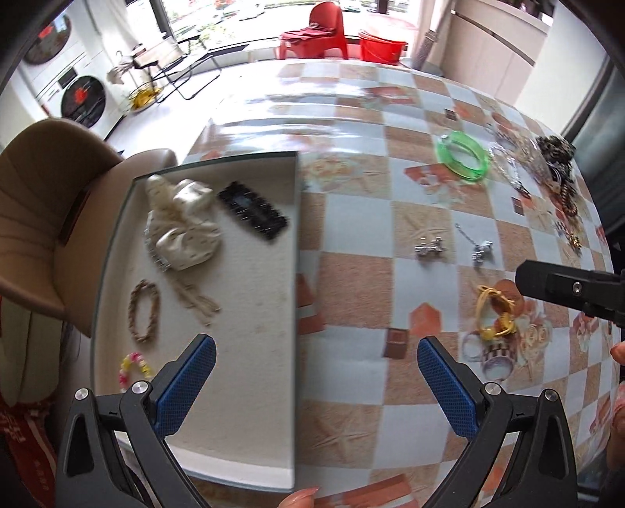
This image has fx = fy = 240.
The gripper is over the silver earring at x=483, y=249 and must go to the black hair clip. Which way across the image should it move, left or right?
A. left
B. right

A

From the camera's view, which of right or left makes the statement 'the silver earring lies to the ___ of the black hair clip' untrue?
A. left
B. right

A

